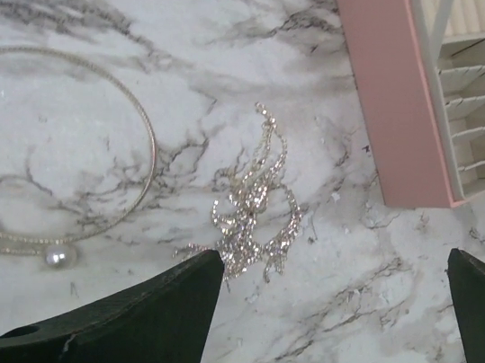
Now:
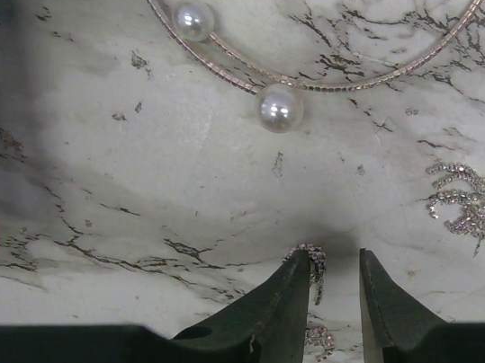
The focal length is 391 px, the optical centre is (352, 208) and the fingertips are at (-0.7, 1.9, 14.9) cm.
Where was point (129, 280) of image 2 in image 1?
out of view
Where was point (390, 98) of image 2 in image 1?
[130, 226]
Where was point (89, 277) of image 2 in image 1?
out of view
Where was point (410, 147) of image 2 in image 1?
[155, 248]
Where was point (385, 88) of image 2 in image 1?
[124, 223]
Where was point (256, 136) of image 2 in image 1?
[51, 279]
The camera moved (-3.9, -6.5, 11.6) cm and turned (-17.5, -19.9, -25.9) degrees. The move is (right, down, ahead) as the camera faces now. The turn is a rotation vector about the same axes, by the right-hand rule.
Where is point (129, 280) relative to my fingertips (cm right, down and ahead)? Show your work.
Match in image 1: out of view, so can't triangulate
Estimated depth ≈ 15.7 cm
Right of the camera = (x - centre x) * depth / focal length = (129 - 352) * 15.7 / 391 = -9.0 cm
Down from the camera = (y - centre y) * depth / focal length = (280 - 208) * 15.7 / 391 = 2.9 cm
Offset = (right, down, depth) - fingertips = (-9.0, 2.9, 15.7) - (-0.7, 1.9, 14.9) = (-8.3, 1.0, 0.8) cm
Would the fingertips close on that exact spot? no
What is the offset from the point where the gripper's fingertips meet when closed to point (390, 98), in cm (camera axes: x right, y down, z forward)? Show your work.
Match in image 1: (130, 226)
Lens distortion: small
Corrected for the turn = (130, 226) rotated by (17.5, 19.9, 25.9) degrees = (313, 46)
Shift in x = 313 - 390 = -77 px
Pixels from centre = 313 - 352 = -39 px
Depth = (focal length * move right - pixels from centre * move ahead) / shift = (391 * (-3.9) - (-39) * 11.6) / (-77) = (-1524.9 - (-452.4)) / (-77) = -1072.5 / (-77) = 13.9 cm
Right of the camera = (x - centre x) * depth / focal length = (390 - 352) * 13.9 / 391 = 1.4 cm
Down from the camera = (y - centre y) * depth / focal length = (98 - 208) * 13.9 / 391 = -3.9 cm
Offset = (right, down, depth) - fingertips = (1.4, -3.9, 13.9) - (-0.7, 1.9, 14.9) = (2.1, -5.8, -1.0) cm
Would the fingertips close on that exact spot? no
